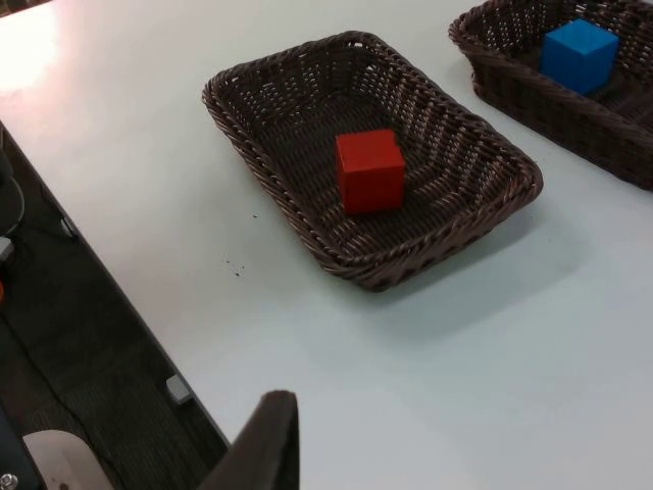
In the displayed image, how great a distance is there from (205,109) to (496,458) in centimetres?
45.8

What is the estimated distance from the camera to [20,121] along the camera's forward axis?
66.3cm

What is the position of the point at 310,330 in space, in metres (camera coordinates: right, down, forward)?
(-0.011, 0.051, 0.470)

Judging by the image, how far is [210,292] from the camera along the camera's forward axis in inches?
19.59

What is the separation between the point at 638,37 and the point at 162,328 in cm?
55.0

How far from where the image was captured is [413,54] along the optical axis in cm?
72.1

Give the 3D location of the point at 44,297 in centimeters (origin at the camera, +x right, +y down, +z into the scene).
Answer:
(-65.5, 8.2, 146.4)

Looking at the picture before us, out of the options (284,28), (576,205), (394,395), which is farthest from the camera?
(284,28)

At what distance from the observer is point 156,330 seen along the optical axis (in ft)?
1.559

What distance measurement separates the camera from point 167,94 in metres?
0.687

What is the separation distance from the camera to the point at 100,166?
1.998 feet

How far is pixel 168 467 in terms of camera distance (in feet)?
3.863

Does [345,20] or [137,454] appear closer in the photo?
[345,20]

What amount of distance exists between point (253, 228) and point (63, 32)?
0.443 m

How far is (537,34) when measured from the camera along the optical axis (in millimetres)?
691

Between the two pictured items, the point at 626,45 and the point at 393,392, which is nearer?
the point at 393,392

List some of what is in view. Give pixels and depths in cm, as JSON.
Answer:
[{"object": "red cube", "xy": [371, 169], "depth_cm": 49.8}, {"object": "blue cube", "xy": [579, 56], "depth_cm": 58.7}]

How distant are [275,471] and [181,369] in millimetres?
383
